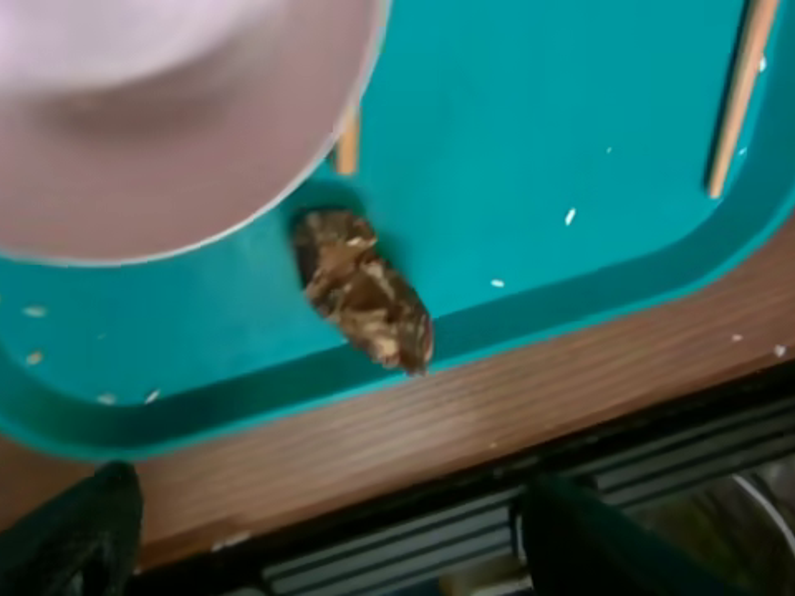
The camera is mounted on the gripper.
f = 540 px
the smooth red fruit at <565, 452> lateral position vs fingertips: not in the image
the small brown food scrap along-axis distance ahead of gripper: 85 mm
